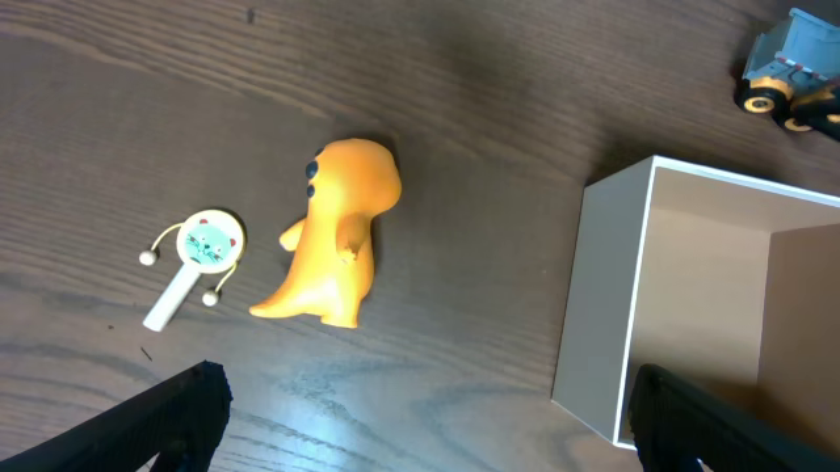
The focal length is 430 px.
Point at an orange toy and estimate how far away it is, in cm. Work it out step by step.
Pixel: (355, 189)
Edges: (304, 313), (368, 140)
Apparent span = sqrt((368 - 304)^2 + (313 - 140)^2) = 184 px
True span ≈ 13.0 cm
Depth = focal length * true span / apparent span = 430 * 13.0 / 184 = 30.4 cm
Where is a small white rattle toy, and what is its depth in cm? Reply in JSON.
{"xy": [211, 235], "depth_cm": 33.6}
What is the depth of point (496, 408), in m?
0.350
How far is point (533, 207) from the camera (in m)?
0.371
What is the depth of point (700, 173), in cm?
28.0
